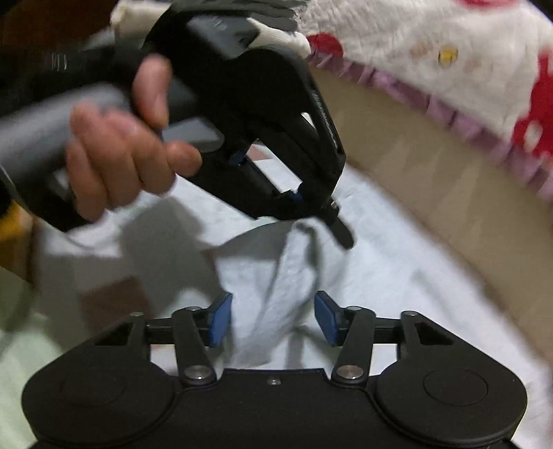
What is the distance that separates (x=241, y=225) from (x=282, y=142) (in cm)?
17.0

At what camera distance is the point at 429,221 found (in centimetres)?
42.2

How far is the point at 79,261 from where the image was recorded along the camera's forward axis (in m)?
0.196

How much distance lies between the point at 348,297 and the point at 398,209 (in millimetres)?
274

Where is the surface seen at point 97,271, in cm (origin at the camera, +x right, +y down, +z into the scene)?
(-16.0, 2.9, 19.6)

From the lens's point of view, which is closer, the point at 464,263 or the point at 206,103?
the point at 206,103

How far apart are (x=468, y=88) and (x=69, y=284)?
0.593 metres

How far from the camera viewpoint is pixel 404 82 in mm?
358

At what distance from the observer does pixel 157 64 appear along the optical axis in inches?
3.31

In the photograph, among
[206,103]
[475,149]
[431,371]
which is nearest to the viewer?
[431,371]

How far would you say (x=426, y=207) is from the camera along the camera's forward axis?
16.53 inches

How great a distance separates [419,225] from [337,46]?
41.7 cm

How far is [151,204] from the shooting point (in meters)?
0.277

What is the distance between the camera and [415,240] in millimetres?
383

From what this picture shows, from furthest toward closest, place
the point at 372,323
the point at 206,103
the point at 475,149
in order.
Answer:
the point at 475,149 > the point at 206,103 > the point at 372,323

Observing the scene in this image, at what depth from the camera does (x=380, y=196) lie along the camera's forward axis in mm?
458

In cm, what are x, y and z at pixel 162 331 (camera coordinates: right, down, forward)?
(-4.0, 3.4, 8.5)

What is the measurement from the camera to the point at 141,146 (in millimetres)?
86

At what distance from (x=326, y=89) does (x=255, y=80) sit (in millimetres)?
508

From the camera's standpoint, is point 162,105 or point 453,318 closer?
point 162,105

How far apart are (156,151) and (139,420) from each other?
9.3 cm

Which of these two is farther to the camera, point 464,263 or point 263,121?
point 464,263

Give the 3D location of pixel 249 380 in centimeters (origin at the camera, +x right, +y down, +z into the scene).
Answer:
(-0.6, 3.3, 5.4)
